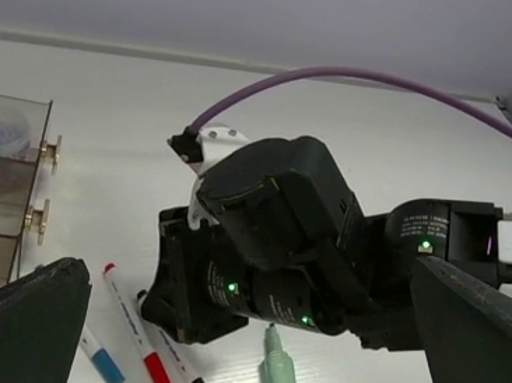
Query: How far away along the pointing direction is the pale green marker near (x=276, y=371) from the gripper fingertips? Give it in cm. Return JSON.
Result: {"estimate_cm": 10.8}
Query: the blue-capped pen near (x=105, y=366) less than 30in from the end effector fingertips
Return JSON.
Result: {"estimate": true}
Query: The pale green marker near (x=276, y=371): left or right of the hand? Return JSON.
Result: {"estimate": "right"}
